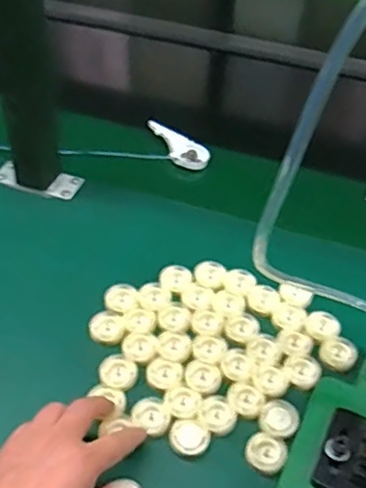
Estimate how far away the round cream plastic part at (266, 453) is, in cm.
48.1
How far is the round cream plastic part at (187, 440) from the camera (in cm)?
48.6
